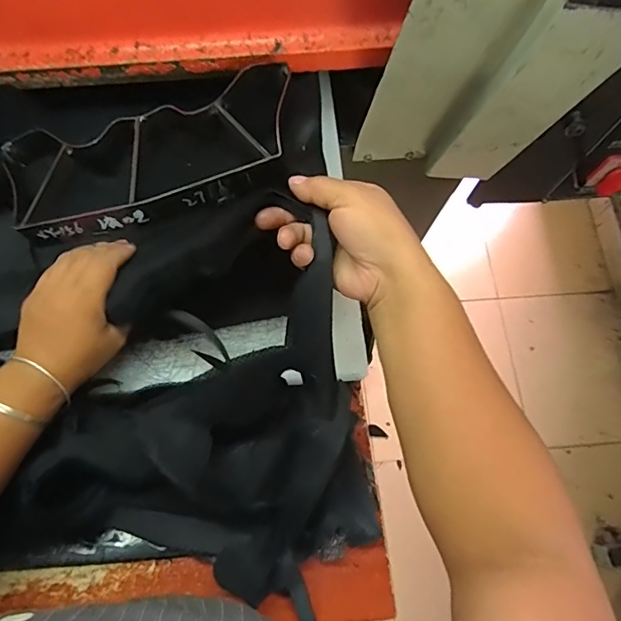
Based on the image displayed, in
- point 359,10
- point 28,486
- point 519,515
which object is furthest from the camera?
point 359,10

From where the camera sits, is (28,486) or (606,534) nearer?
(28,486)

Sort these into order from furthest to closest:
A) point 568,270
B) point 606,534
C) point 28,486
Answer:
point 568,270 > point 606,534 > point 28,486

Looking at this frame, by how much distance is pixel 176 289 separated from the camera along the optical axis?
1.316 ft

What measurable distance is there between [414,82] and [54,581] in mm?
579

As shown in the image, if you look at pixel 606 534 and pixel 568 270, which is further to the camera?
pixel 568 270

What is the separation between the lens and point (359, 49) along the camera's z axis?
0.47m

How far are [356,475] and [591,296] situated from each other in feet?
5.01

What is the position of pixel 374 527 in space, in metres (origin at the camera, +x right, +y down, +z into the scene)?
(0.055, 0.188, 0.402)

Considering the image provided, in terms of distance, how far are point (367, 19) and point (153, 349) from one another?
388mm

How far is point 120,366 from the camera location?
446 millimetres

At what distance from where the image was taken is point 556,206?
5.711ft

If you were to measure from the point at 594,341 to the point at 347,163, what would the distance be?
4.255 ft

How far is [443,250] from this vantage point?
2.62 m

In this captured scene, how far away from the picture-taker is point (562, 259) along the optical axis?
1.69 metres

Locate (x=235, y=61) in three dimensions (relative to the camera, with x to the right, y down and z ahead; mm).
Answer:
(-76, -251, 467)

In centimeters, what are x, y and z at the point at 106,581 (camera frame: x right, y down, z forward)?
(-18.2, 24.2, 40.3)

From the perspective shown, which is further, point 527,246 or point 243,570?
point 527,246

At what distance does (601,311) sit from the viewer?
5.216 ft

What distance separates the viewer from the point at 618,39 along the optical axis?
37.2cm

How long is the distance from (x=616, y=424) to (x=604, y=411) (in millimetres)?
51

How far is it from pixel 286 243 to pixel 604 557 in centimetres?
153.6

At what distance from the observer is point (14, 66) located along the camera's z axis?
44.5cm
